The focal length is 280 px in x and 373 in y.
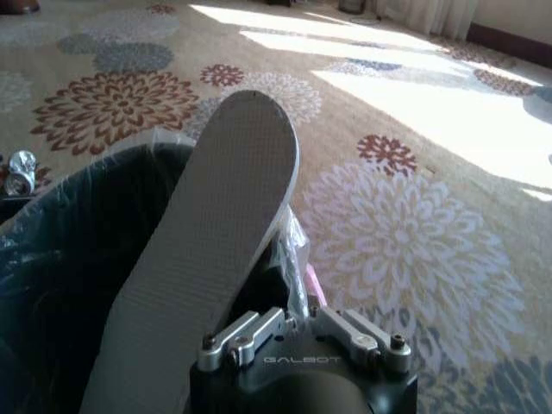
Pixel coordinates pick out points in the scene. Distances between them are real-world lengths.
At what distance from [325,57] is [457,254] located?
1.16m

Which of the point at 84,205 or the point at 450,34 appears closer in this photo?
the point at 84,205

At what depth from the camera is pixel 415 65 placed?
163.6 centimetres

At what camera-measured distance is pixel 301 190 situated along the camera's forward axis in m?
0.86

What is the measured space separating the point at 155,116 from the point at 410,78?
1.28 m

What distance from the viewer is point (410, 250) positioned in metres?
0.74

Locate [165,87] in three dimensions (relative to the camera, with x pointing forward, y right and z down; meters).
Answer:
(1.213, -0.496, -0.410)

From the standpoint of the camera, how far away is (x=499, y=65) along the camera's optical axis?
68.84 inches

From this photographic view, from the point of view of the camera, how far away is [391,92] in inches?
53.59

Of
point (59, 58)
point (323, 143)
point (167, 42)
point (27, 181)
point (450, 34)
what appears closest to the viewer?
point (27, 181)

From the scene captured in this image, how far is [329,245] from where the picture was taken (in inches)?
28.84

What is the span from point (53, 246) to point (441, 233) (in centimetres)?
85.5

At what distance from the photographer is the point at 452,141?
1116 mm

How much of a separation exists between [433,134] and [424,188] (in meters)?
0.32

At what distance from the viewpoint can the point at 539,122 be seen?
4.204ft

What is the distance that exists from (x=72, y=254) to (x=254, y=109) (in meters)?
0.16

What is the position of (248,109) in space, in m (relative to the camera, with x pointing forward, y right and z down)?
(0.184, -0.020, -0.051)

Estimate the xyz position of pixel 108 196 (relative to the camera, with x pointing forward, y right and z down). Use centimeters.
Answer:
(21.7, -13.3, -1.0)

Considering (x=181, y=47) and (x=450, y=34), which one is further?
(x=450, y=34)

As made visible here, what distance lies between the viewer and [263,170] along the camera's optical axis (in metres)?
0.17

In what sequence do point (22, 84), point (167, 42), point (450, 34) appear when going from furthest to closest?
1. point (450, 34)
2. point (167, 42)
3. point (22, 84)

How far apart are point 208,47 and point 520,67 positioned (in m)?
1.90

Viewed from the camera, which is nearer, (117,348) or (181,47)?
(117,348)
